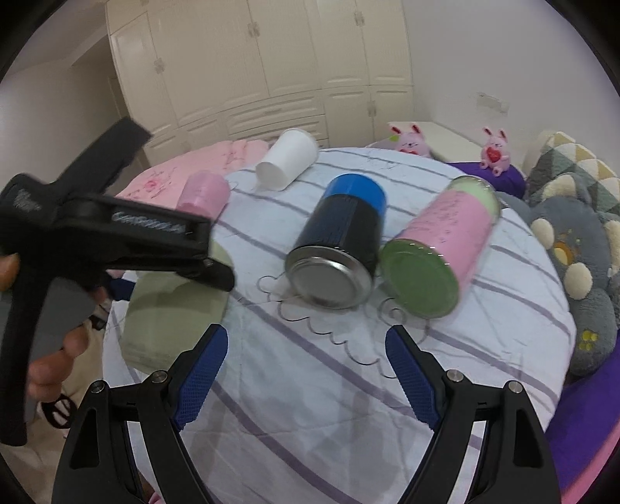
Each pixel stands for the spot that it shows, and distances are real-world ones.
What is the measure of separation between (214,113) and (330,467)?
205.3cm

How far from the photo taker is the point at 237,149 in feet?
3.983

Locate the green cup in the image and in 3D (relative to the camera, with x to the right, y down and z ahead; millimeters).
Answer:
(174, 309), at (-85, 29, 137)

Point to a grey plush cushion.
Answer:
(573, 278)

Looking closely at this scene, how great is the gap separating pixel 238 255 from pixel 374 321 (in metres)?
0.153

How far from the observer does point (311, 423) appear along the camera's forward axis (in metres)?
0.123

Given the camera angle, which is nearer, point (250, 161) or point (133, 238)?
point (133, 238)

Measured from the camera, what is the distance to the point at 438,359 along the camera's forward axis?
0.135 m

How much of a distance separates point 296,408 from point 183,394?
0.089 metres

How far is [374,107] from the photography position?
5.176ft

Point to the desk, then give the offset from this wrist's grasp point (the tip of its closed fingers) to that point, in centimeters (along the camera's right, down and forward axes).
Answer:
(348, 407), offset (2.5, 5.0, -0.2)

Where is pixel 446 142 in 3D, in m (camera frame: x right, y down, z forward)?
(0.794, -0.698, 1.050)

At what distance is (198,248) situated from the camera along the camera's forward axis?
0.344 ft

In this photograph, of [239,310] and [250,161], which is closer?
[239,310]

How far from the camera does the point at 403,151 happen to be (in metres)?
0.549

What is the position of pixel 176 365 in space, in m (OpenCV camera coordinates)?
(-0.049, 0.038, 0.076)

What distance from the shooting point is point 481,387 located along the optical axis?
61mm

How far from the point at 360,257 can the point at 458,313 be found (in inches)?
3.66

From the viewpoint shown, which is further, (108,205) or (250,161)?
(250,161)

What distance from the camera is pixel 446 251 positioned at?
124 mm
